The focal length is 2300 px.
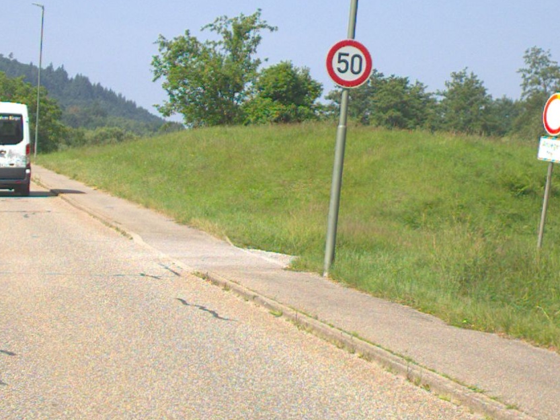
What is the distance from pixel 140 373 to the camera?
51.2 ft

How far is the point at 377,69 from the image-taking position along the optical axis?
91.9ft

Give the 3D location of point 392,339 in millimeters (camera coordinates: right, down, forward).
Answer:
(875, 992, 17873)

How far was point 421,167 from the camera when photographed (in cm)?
5724

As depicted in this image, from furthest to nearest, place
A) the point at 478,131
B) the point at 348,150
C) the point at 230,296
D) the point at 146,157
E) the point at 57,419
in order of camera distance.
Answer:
the point at 146,157 → the point at 478,131 → the point at 348,150 → the point at 230,296 → the point at 57,419

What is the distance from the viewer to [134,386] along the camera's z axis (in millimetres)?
14784

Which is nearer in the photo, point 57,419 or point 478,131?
point 57,419

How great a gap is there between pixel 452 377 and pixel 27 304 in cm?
798

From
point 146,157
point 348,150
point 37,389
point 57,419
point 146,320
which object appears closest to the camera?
point 57,419

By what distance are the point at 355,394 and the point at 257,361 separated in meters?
2.11

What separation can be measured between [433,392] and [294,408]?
135 cm

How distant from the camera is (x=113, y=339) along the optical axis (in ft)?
59.8

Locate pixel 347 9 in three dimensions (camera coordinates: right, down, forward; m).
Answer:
(0.82, -2.41, 27.90)

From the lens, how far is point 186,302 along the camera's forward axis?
22.7m

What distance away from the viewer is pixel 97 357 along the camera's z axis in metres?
16.8

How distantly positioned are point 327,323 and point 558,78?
13438 millimetres

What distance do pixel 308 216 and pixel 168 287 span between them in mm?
18719

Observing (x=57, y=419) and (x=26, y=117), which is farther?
(x=26, y=117)

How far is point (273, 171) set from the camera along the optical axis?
55847 millimetres

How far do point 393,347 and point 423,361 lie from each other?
3.50 feet

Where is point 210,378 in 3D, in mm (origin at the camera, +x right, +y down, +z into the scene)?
(-462, 1120, 15421)

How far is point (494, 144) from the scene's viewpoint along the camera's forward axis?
6232 cm

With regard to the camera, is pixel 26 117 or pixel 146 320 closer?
pixel 146 320
